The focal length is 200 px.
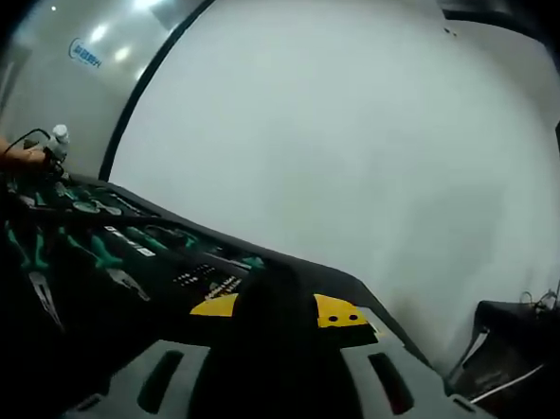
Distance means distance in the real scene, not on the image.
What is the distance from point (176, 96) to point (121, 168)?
45.9cm

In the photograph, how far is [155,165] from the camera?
0.726 metres

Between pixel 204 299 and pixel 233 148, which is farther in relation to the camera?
pixel 233 148

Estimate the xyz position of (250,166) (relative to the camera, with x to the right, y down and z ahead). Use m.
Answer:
(-0.098, -0.142, 0.653)

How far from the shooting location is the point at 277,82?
0.648 metres

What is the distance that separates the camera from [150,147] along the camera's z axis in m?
0.737

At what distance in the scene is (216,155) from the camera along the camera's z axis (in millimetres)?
676

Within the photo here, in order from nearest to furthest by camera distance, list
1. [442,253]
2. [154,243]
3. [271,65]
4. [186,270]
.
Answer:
[186,270]
[154,243]
[442,253]
[271,65]

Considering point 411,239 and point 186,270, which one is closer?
point 186,270

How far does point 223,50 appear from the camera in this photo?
70.2 cm

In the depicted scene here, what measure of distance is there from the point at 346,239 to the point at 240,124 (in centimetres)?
53.7

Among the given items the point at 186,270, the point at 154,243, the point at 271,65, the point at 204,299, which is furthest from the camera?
the point at 271,65

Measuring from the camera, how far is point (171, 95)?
73.5 cm

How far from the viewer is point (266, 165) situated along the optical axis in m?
0.643

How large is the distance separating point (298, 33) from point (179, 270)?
997 millimetres

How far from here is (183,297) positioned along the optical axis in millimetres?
146

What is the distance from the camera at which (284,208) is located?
0.629 m

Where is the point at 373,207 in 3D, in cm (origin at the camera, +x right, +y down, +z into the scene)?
(29.5, -0.5, 58.2)

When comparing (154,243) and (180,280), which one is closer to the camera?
(180,280)

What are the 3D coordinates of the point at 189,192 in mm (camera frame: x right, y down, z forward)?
(-333, -62, 689)

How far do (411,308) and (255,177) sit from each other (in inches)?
28.79

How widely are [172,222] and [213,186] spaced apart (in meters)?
0.294

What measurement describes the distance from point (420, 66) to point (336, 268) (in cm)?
92.5
